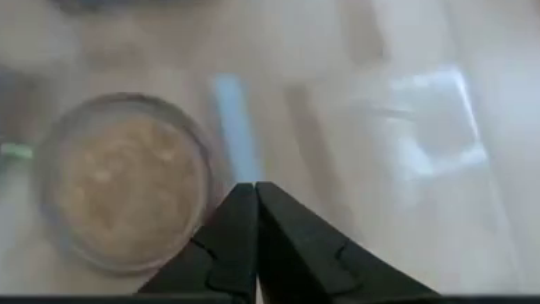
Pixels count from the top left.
(1) Estimate depth: pixel (344, 190). (Unit: inches) Reply in plain English.
Solution: About 6.5 inches.
(2) So how far away from us is pixel (78, 204) in this picture, in inches? Reply in plain English.
Solution: About 3.8 inches.
(3) How far apart are pixel (491, 186) and pixel (344, 190) in real space, point to point, in inches? Reply in plain English.
Solution: Looks like 2.3 inches.
(4) How far from the camera would you say pixel (320, 76) is, in inches? Reply in plain English.
Solution: Somewhere near 6.5 inches.
(5) For this image, determine the depth of pixel (491, 186). (Unit: inches) Reply in plain English.
Solution: It's about 7.1 inches away.
(6) Pixel (164, 187) is how far from the camera, in inches? Reply in plain English.
Solution: Somewhere near 3.9 inches.
(7) What distance separates pixel (227, 11) from the camera, in inches? Reply in plain English.
Solution: Roughly 6.3 inches from the viewpoint.
(8) Estimate how far from the lens pixel (384, 172) is. (Unit: inches) Reply in plain English.
Solution: Pixel (384, 172) sits about 6.7 inches away.
